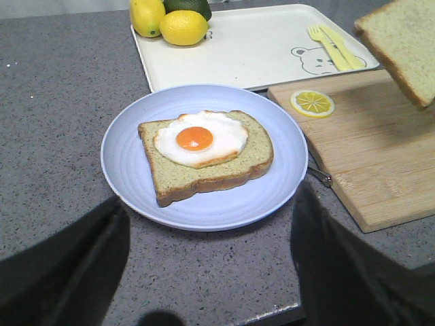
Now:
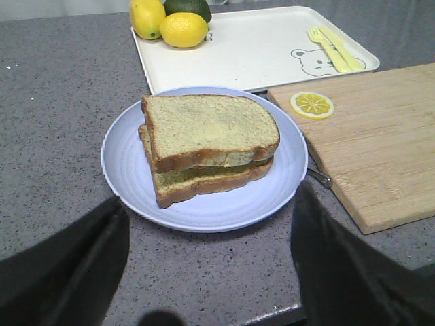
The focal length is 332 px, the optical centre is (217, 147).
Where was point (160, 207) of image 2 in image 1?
[159, 206]
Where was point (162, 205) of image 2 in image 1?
[161, 204]
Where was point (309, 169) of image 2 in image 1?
[309, 168]
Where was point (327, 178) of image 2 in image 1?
[327, 177]
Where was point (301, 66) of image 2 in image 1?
[301, 65]
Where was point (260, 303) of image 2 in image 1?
[260, 302]
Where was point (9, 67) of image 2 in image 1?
[8, 65]
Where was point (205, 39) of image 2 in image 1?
[205, 37]
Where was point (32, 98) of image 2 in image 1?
[32, 97]
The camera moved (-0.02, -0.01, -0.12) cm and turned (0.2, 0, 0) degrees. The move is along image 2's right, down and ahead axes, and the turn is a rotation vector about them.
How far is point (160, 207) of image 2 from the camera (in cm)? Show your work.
In image 1: (159, 206)
Lens distortion: small
Without the rotation = (159, 206) rotated by (-0.2, 0, 0) degrees = (159, 207)
Disparity in x = 159 − 160 = -1 px, too small to triangulate
Depth by eye ≈ 33.1 cm
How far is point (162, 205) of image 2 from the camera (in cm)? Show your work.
In image 1: (161, 204)
Lens distortion: small
Without the rotation = (161, 204) rotated by (-0.2, 0, 0) degrees = (161, 205)
Disparity in x = 161 − 162 = -1 px, too small to triangulate
Depth by eye ≈ 32.7 cm
